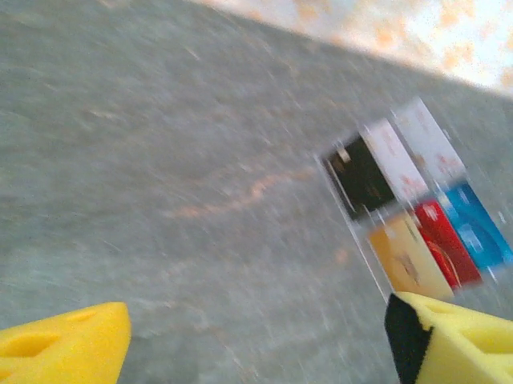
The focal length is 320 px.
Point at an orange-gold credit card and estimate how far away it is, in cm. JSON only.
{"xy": [412, 270], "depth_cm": 31.7}
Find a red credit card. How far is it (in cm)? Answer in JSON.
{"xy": [447, 250], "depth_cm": 30.3}
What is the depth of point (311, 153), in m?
0.39
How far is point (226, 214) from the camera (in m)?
0.31
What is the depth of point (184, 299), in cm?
26.6
